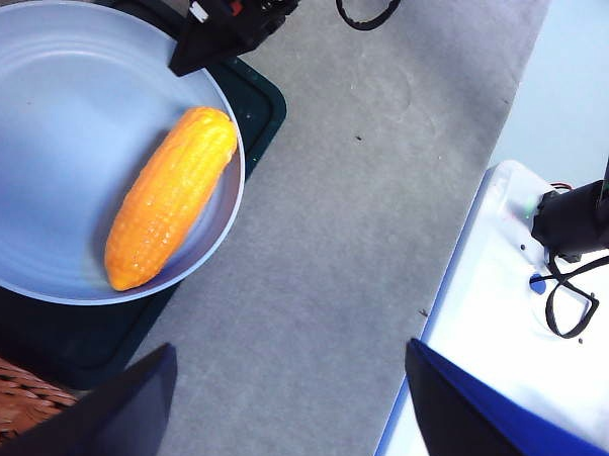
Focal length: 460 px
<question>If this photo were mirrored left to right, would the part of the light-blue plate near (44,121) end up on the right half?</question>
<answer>yes</answer>
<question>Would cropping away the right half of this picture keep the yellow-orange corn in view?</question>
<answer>yes</answer>
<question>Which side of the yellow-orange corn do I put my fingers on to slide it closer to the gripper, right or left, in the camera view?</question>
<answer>left</answer>
